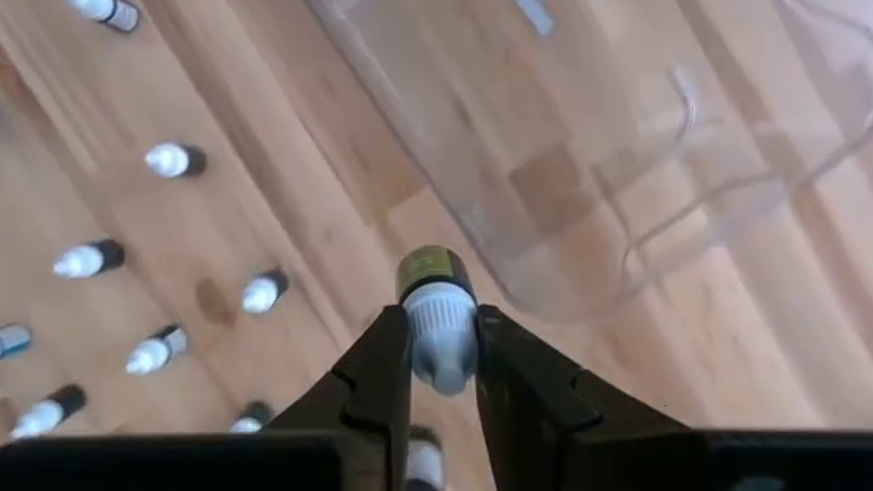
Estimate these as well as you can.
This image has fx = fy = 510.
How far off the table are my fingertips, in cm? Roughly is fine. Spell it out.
Twenty centimetres

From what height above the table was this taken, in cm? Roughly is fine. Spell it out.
Thirty-one centimetres

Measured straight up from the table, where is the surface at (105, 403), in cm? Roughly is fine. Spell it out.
Zero centimetres

